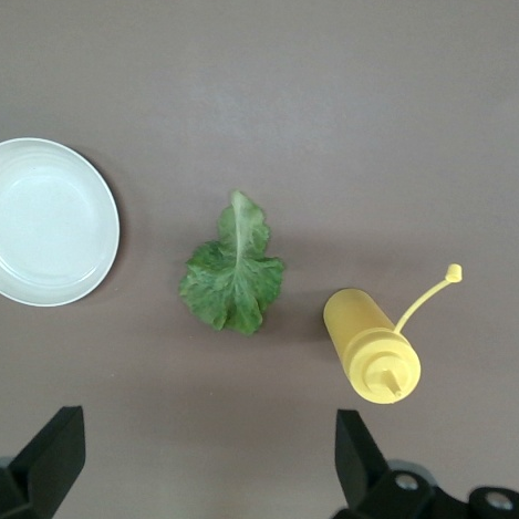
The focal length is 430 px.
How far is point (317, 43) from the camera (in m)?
0.466
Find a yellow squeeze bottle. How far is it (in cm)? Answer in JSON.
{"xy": [379, 359], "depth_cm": 36.0}
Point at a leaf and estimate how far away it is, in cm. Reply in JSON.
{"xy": [231, 283], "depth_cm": 51.4}
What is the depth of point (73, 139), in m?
0.502
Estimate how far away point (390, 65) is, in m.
0.466
